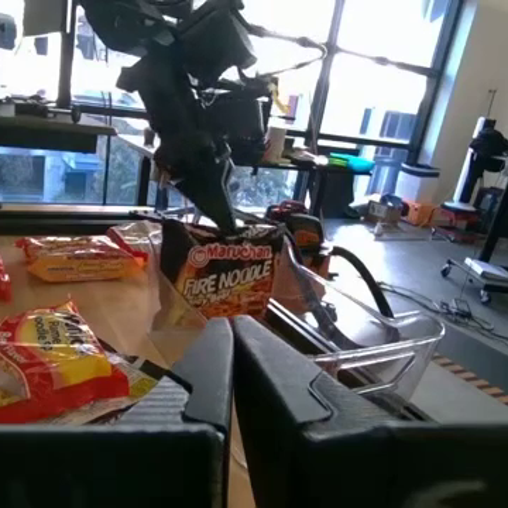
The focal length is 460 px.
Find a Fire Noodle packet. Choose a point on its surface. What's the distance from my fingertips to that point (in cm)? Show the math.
Where the fingertips would meet: at (237, 333), depth ≈ 10.9 cm
Fire Noodle packet: at (216, 265), depth ≈ 47.4 cm
Ahead = object depth - fingertip depth = 47.4 - 10.9 = 36.5 cm
Right of the fingertips ≈ 1.4 cm
Down from the fingertips ≈ -0.8 cm
Straight-line distance = √(ahead² + right² + down²) = √(36.5² + 1.4² + (-0.8)²) = 36.5 cm
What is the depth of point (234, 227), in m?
0.488
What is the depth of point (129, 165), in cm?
360.2
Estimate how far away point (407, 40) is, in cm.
451.3
